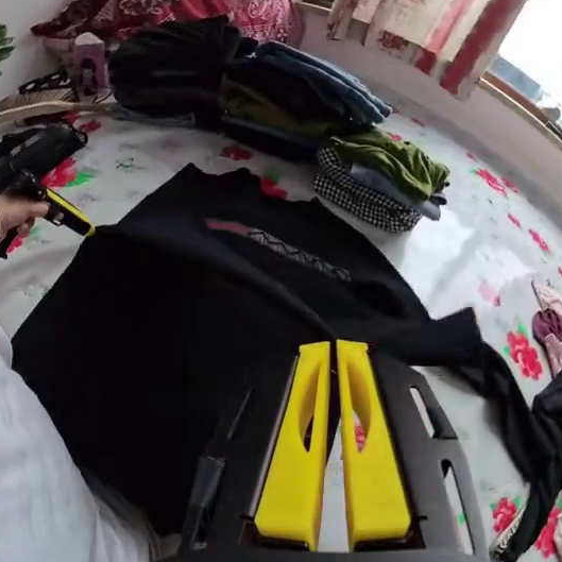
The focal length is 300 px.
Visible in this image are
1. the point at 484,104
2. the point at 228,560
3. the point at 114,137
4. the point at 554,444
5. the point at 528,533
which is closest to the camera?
the point at 228,560

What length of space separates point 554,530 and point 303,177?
0.898 meters

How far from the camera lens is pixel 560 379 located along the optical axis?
0.442 m

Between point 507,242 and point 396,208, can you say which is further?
point 507,242

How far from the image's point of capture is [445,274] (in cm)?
56.7

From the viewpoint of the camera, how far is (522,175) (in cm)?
118.2

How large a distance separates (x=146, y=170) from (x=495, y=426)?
810mm

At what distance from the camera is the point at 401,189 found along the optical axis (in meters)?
0.518

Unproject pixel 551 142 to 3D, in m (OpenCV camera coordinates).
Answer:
(1.218, -0.752, 0.989)

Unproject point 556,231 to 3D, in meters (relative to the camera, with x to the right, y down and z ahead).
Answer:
(1.236, -0.314, 1.015)

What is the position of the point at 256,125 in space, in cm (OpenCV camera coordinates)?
(-6.2, -35.5, 65.3)

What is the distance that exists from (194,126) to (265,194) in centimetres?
32.7

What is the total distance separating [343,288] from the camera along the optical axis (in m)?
0.454

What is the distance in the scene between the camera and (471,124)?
1.205 metres

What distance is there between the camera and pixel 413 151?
0.537 meters

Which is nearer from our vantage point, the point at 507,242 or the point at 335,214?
the point at 335,214

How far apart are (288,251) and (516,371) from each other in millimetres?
506

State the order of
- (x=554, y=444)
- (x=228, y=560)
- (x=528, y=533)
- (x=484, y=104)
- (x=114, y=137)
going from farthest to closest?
(x=484, y=104)
(x=114, y=137)
(x=554, y=444)
(x=528, y=533)
(x=228, y=560)

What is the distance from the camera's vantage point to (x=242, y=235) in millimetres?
488

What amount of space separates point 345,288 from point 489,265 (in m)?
0.467

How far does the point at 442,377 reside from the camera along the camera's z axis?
410mm

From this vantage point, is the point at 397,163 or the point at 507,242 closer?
the point at 397,163

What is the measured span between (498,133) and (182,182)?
1457mm
